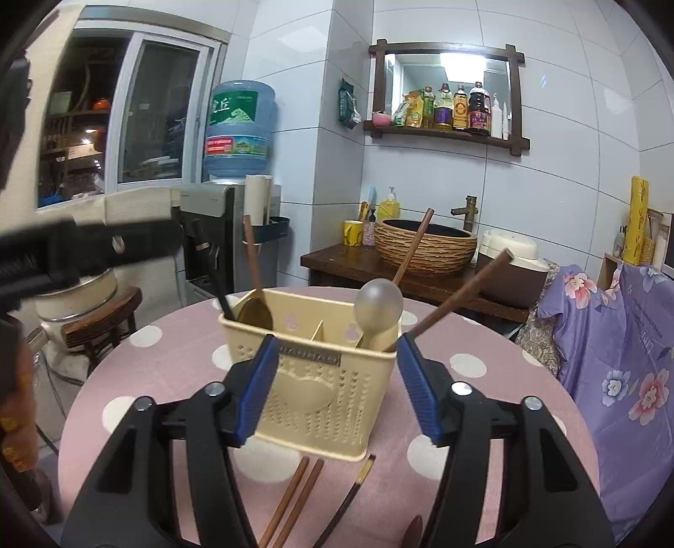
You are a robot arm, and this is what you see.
- further back: the wooden-handled spoon near (253,304) or the cream perforated utensil holder near (320,380): the wooden-handled spoon
- range to the black chopstick near (350,493): 17.7 cm
- grip width for the metal spoon near (377,306): 3.6 cm
- the metal spoon near (377,306) / the cream perforated utensil holder near (320,380) distance: 7.1 cm
- the metal spoon near (377,306) z distance from camera: 18.0 cm
